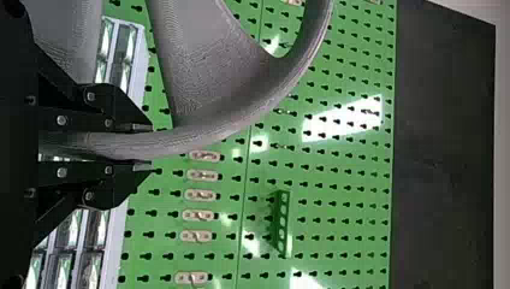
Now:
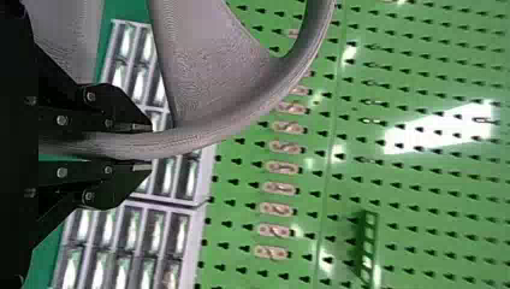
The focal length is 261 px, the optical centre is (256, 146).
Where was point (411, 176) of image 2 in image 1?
[316, 158]
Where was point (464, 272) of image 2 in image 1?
[355, 233]
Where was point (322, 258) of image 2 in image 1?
[244, 235]
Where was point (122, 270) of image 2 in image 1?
[32, 270]
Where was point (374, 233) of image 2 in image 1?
[287, 208]
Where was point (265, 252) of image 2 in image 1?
[191, 236]
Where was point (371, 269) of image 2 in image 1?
[284, 239]
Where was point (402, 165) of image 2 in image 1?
[309, 150]
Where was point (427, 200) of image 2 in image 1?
[328, 178]
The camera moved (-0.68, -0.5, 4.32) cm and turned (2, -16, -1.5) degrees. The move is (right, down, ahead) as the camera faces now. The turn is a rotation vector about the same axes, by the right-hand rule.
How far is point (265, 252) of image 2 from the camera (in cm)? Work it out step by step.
Match in image 1: (191, 236)
Lens distortion: small
With the camera's turn undone = (191, 236) rotated by (-2, 16, 1.5) degrees = (262, 243)
Parallax in y = 243 - 252 = -9 px, too small to triangulate
Estimated depth: about 60.7 cm
